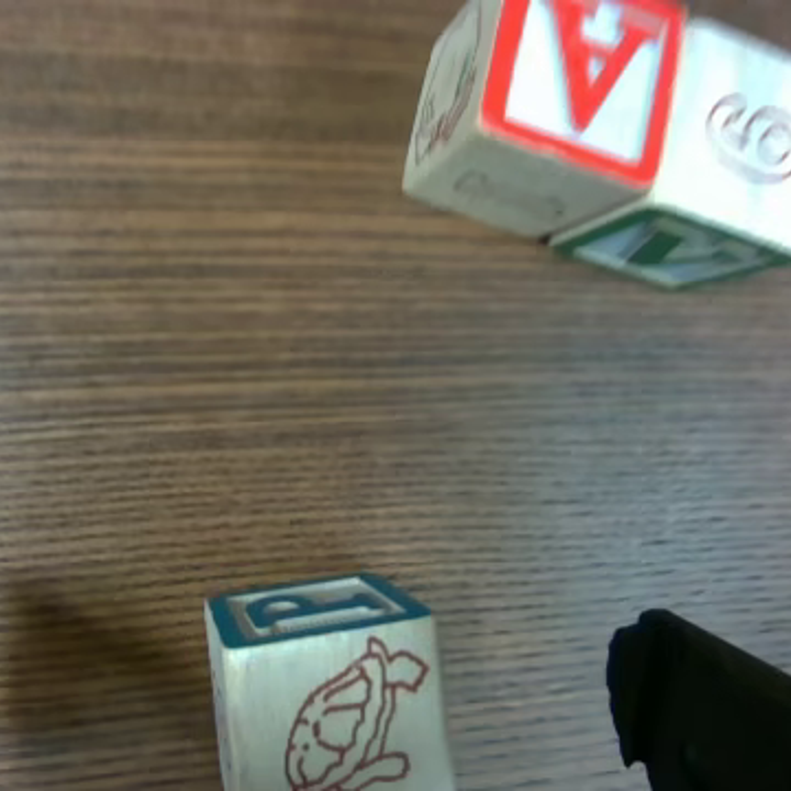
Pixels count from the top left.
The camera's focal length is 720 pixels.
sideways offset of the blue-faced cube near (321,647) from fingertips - right 0.5 cm
